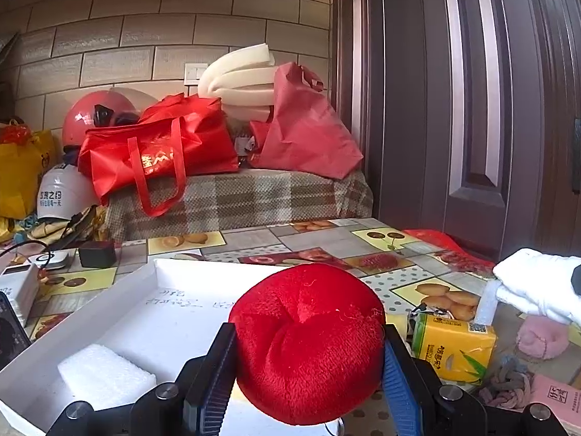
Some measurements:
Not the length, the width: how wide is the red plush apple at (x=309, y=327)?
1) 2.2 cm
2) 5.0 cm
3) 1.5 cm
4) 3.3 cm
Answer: 2
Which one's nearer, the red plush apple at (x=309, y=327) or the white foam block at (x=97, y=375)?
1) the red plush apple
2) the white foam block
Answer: 1
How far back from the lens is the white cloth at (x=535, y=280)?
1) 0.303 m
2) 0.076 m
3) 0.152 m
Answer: 3
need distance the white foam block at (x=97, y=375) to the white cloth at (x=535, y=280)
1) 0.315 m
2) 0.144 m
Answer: 1
